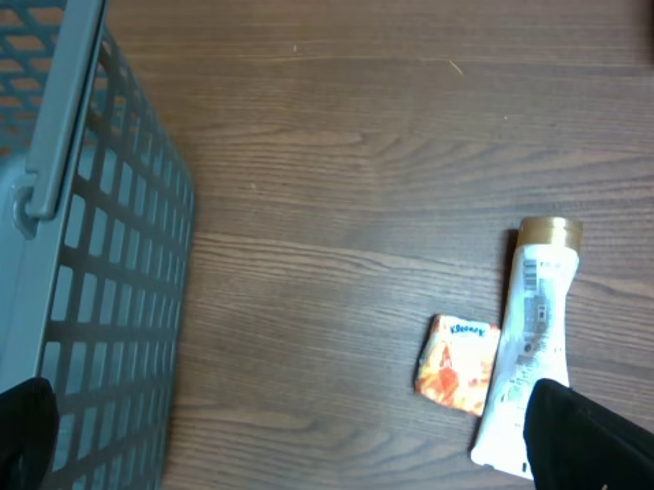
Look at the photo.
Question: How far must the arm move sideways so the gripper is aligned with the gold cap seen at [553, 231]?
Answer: Right 0.218 m.

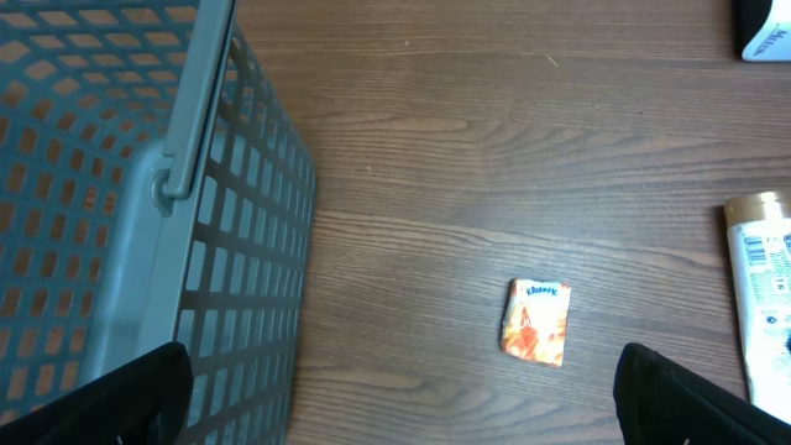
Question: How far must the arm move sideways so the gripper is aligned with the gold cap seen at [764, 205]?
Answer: Right 0.336 m.

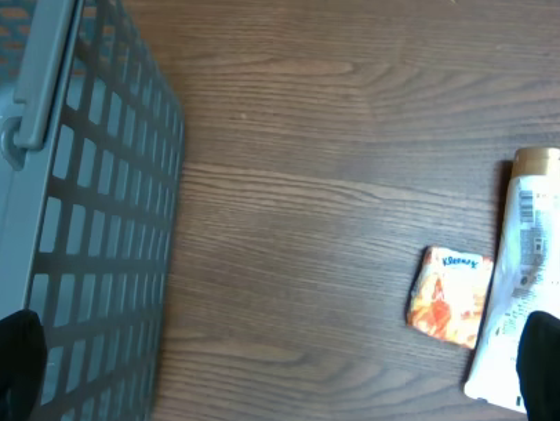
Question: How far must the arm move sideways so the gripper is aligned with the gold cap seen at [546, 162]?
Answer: Right 0.218 m.

